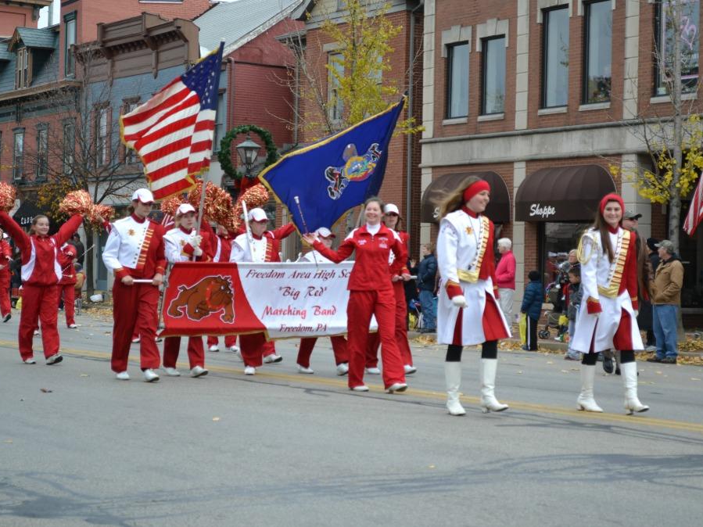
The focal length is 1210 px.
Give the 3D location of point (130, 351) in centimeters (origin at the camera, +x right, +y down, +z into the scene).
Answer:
(-320, 128, 1757)

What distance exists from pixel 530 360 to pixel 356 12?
13842 millimetres

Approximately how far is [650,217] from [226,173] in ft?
30.8

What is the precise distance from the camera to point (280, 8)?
143ft

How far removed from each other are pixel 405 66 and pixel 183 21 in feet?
39.0

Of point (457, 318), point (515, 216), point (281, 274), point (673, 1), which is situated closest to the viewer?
point (457, 318)

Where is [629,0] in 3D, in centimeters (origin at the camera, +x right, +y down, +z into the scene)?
(602, -569, 2605)

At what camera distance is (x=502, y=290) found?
22.0 m

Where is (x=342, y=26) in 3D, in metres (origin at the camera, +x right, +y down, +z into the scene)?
(-0.26, -6.57, 33.60)

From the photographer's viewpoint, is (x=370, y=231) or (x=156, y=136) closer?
(x=370, y=231)

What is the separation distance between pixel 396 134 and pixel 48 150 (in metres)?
16.1

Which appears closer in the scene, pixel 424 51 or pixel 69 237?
pixel 69 237

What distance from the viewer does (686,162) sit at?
2288 centimetres

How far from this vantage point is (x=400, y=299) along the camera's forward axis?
13604 millimetres

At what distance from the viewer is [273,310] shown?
14262 mm

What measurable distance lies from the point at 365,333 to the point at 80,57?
3610 centimetres

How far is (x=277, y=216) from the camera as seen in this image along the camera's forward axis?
3812 centimetres

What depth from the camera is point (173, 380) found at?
1311 cm

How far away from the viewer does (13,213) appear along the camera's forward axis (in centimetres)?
5105

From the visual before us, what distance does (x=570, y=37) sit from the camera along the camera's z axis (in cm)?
2757

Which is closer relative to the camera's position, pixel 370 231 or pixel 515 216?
pixel 370 231

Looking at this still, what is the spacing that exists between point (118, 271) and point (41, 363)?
2900mm

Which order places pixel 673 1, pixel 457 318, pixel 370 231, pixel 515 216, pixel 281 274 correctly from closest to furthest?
pixel 457 318
pixel 370 231
pixel 281 274
pixel 673 1
pixel 515 216
